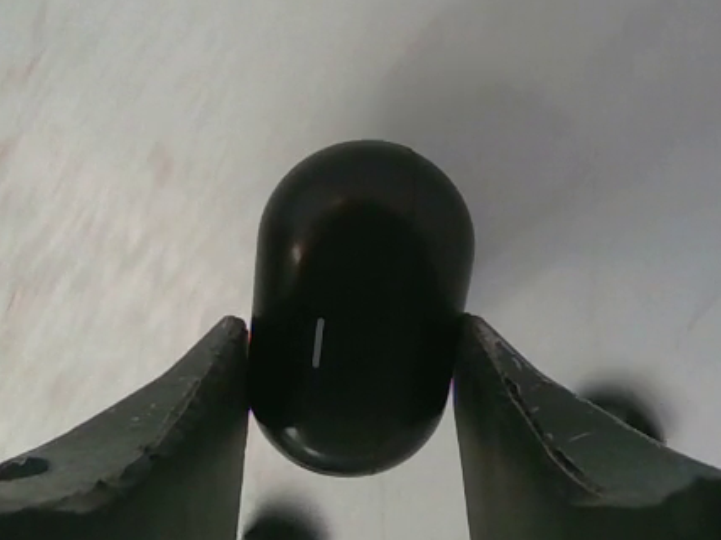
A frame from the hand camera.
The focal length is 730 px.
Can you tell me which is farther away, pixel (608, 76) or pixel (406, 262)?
pixel (608, 76)
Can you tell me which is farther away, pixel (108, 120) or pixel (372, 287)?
pixel (108, 120)
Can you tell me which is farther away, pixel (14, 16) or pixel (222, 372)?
pixel (14, 16)
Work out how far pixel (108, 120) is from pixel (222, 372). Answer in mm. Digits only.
73
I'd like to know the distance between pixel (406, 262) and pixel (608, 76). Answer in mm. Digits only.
61
